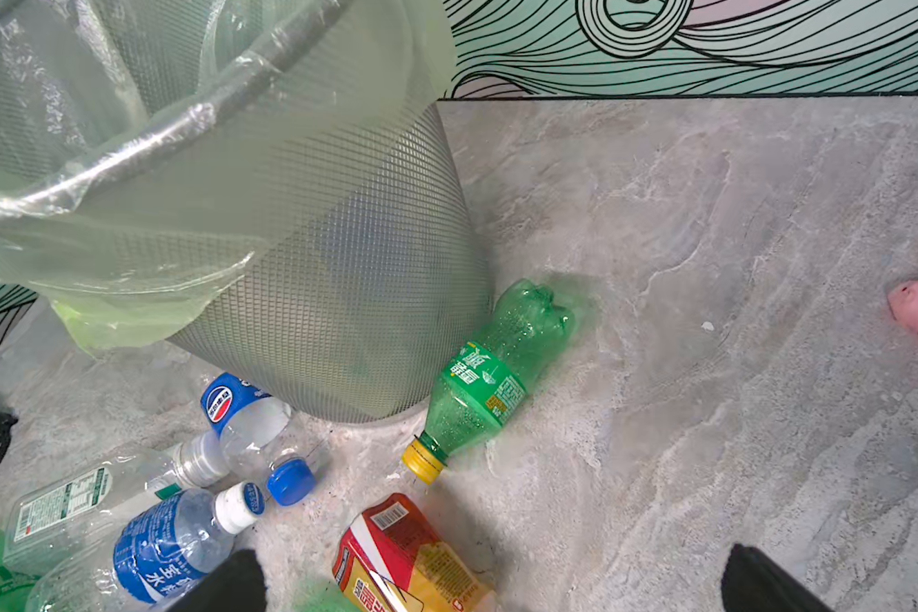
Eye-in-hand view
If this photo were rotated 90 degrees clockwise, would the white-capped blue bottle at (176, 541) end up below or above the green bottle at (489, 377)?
Above.

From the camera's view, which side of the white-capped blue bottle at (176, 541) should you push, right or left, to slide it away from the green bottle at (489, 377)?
Right.

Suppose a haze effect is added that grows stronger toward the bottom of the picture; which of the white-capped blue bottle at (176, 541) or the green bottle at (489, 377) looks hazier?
The white-capped blue bottle.

